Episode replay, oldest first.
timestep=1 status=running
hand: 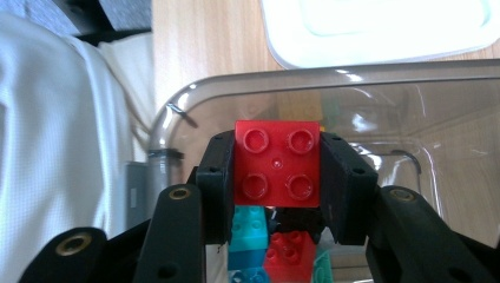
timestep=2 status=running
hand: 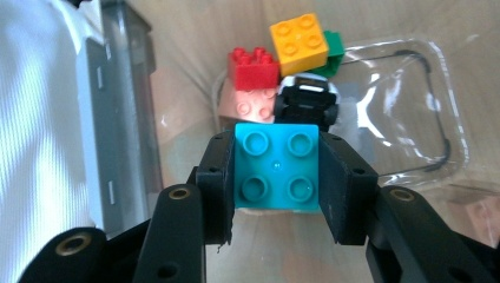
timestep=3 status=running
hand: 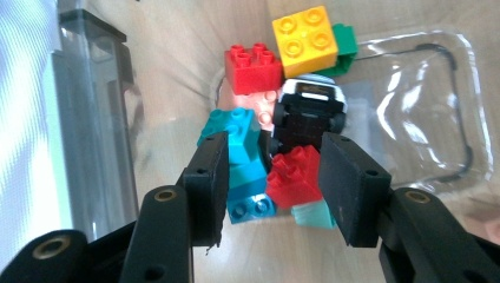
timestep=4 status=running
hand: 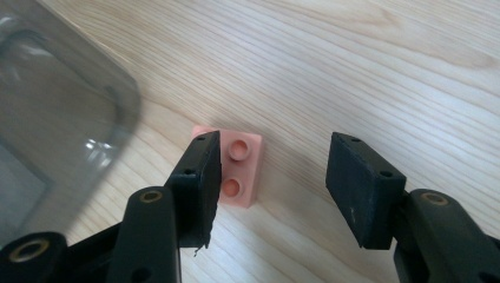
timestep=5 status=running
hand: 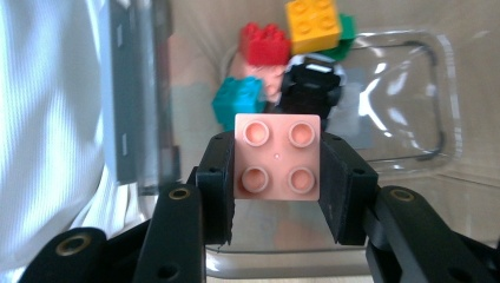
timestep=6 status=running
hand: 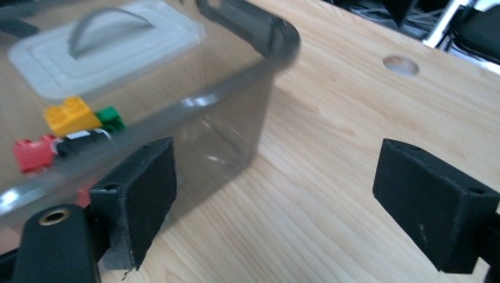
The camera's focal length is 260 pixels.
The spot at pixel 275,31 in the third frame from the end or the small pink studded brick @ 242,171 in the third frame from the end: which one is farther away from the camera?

the spot at pixel 275,31 in the third frame from the end

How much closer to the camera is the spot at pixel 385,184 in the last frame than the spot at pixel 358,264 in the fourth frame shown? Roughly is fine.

3 cm

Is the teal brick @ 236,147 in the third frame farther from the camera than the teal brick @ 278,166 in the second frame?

yes

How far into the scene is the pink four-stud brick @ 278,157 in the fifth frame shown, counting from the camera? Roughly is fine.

approx. 10 cm

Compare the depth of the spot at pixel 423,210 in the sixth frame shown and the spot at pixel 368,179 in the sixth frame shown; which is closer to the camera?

the spot at pixel 423,210 in the sixth frame shown

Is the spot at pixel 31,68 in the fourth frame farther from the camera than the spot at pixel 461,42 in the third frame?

no

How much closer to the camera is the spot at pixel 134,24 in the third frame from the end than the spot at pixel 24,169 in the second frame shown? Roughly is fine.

5 cm

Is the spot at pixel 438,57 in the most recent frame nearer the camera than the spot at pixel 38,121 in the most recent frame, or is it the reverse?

the spot at pixel 38,121 in the most recent frame

